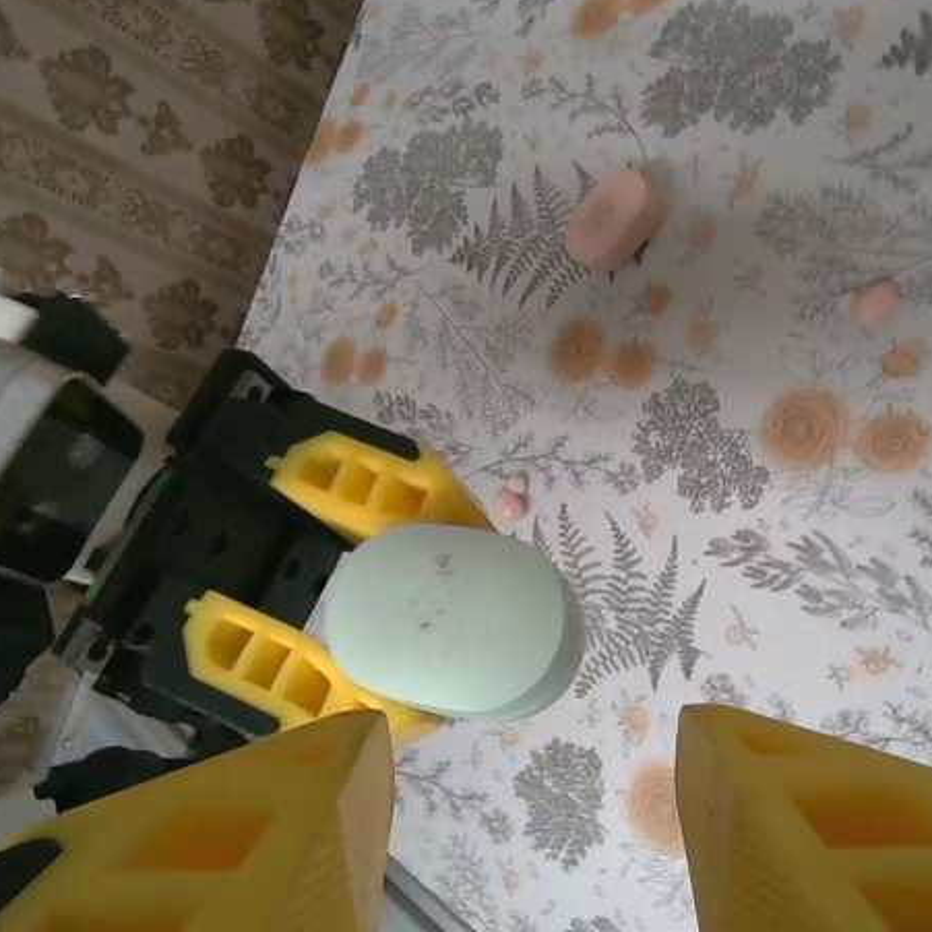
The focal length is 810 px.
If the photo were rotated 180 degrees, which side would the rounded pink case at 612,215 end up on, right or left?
Left.
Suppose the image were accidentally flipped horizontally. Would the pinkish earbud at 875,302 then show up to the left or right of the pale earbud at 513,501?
Left.
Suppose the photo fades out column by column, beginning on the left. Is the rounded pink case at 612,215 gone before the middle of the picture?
No.
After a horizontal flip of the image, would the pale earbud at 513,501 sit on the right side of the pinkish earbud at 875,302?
Yes.
